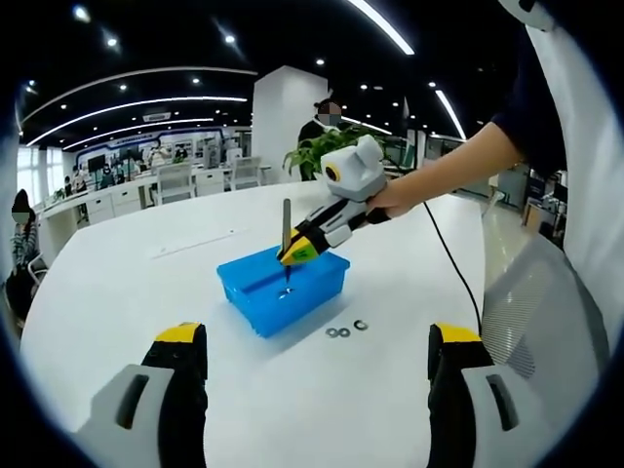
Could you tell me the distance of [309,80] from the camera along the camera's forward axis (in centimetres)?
294.0

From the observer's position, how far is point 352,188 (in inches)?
9.83

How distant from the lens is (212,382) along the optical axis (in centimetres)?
15.1

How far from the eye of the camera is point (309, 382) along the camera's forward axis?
17.0cm

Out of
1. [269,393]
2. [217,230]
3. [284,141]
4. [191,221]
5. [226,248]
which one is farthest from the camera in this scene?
[284,141]

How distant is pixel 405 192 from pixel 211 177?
2.681m

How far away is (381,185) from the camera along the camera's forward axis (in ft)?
0.859

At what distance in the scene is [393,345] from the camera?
0.704 ft

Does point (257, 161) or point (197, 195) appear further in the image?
point (257, 161)

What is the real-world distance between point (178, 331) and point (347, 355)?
187 mm

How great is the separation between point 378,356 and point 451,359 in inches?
6.47

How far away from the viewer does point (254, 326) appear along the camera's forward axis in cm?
21.8

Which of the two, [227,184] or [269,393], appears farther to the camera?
[227,184]

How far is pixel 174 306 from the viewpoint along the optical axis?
0.244 metres

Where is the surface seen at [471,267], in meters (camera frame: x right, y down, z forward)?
(0.371, 0.079, 0.385)

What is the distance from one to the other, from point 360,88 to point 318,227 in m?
4.573

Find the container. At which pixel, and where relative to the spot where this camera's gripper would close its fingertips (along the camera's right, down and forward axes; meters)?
[313, 289], offset (-0.007, 0.012, 0.145)

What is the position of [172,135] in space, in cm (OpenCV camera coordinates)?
(-397.6, -275.0, 414.8)
